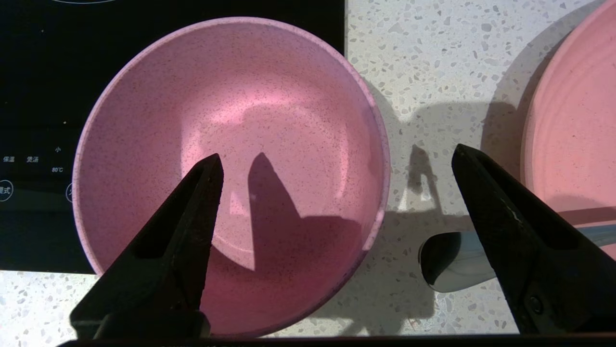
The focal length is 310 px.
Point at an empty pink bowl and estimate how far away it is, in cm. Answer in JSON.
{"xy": [269, 97], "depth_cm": 15.6}
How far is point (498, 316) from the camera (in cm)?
13.8
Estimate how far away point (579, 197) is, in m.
0.143
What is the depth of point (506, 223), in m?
0.093
